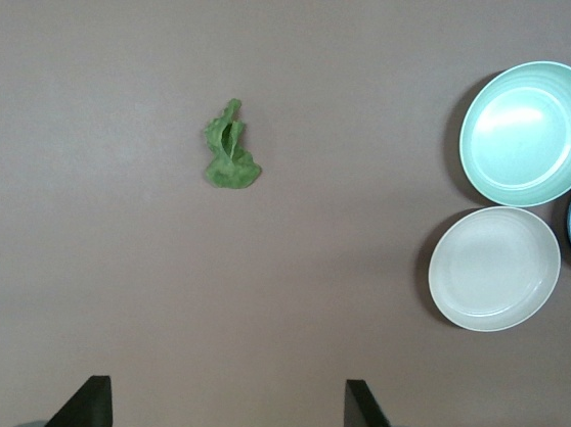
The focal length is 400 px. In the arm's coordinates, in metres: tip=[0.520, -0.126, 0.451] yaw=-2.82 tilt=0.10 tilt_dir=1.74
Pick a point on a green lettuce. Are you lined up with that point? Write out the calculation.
Green lettuce: at (233, 169)
Where the gripper would land: (251, 234)
Gap right in the image ~ -0.022 m
Gap up in the image ~ 0.100 m
Image right, in the arm's axes = (cos(yaw), sin(yaw)) = (cos(-2.82), sin(-2.82)) = (-0.949, -0.316)
Image up, in the arm's axes = (-sin(yaw), cos(yaw)) = (0.316, -0.949)
Move = gap right * image right + gap up * image up = -0.022 * (-0.949, -0.316) + 0.100 * (0.316, -0.949) = (0.052, -0.088) m
Target = tip + move = (0.520, -0.126) + (0.052, -0.088) = (0.572, -0.214) m
Length of the move = sqrt(0.052**2 + (-0.088)**2) = 0.102 m
Lined up (within 0.02 m)? 0.102 >= 0.02, so no
